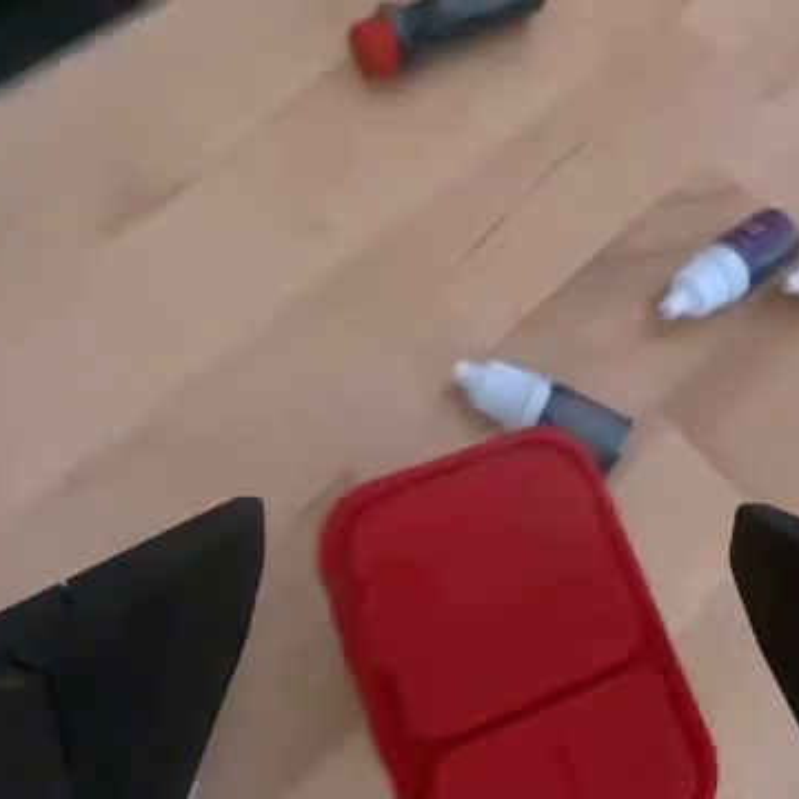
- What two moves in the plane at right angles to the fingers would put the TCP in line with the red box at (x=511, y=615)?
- Left: 1 mm / down: 12 mm
